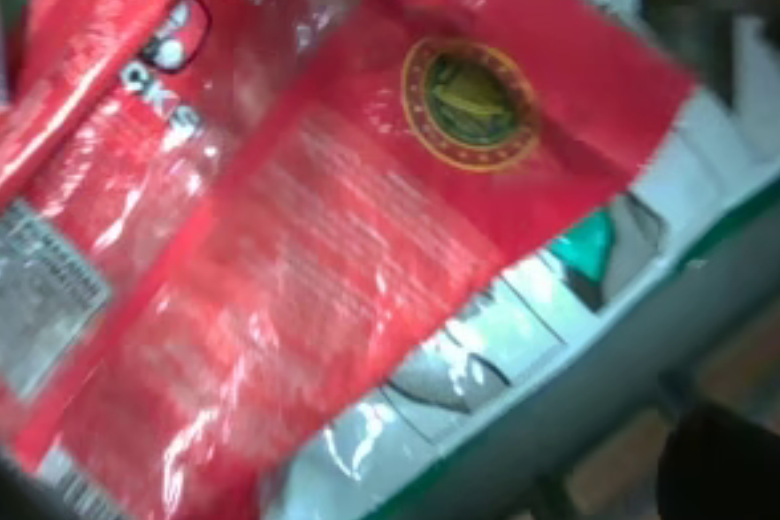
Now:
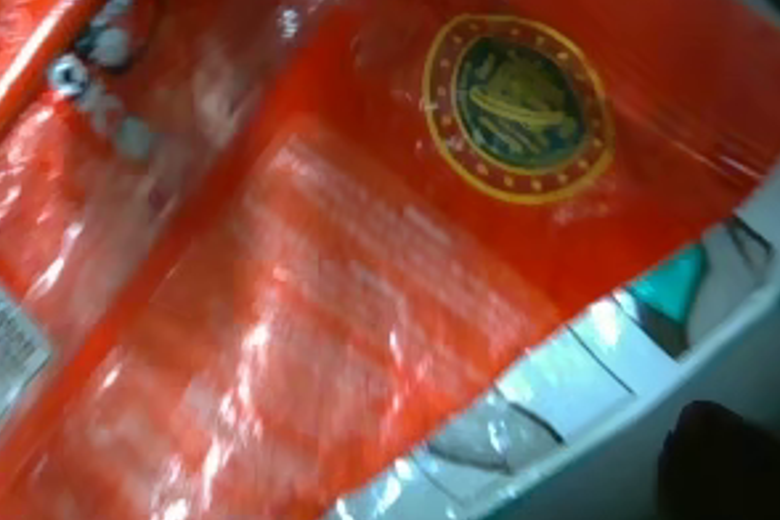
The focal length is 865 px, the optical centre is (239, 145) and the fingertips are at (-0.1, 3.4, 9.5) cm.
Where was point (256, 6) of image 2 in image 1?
[279, 25]
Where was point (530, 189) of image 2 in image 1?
[478, 161]
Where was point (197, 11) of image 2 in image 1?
[236, 28]
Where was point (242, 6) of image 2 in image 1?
[269, 25]
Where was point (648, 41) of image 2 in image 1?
[564, 59]
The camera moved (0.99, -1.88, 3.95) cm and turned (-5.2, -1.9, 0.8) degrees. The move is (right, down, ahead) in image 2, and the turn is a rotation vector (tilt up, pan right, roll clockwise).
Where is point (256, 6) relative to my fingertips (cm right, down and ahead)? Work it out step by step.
Match in image 1: (279, 25)
Lens distortion: small
Corrected for the turn = (279, 25) rotated by (5.2, 1.9, -0.8) degrees = (306, -57)
Parallax in y = -57 - 6 = -63 px
Pixels from centre = -57 - 145 = -202 px
Depth = (focal length * move down - pixels from centre * move ahead) / parallax = (865 * (-1.88) - (-202) * 3.95) / (-63) = (-1626.2 - (-797.9)) / (-63) = -828.3 / (-63) = 13.1 cm
Right of the camera = (x - centre x) * depth / focal length = (256 - 239) * 13.1 / 865 = 0.3 cm
Down from the camera = (y - centre y) * depth / focal length = (6 - 145) * 13.1 / 865 = -2.1 cm
From the fingertips = (right, down, depth) - fingertips = (0.3, -2.1, 13.1) - (-0.1, 3.4, 9.5) = (0.4, -5.5, 3.6) cm
Is that point where the fingertips would close? no
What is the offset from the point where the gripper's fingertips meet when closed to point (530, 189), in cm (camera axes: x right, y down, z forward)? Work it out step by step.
Match in image 1: (478, 161)
Lens distortion: small
Corrected for the turn = (478, 161) rotated by (5.2, 1.9, -0.8) degrees = (510, 79)
Parallax in y = 79 - 189 = -110 px
Pixels from centre = 79 - 145 = -66 px
Depth = (focal length * move down - pixels from centre * move ahead) / parallax = (865 * (-1.88) - (-66) * 3.95) / (-110) = (-1626.2 - (-260.7)) / (-110) = -1365.5 / (-110) = 12.4 cm
Right of the camera = (x - centre x) * depth / focal length = (530 - 239) * 12.4 / 865 = 4.2 cm
Down from the camera = (y - centre y) * depth / focal length = (189 - 145) * 12.4 / 865 = 0.6 cm
From the fingertips = (right, down, depth) - fingertips = (4.2, 0.6, 12.4) - (-0.1, 3.4, 9.5) = (4.3, -2.8, 2.9) cm
Is that point where the fingertips would close? no
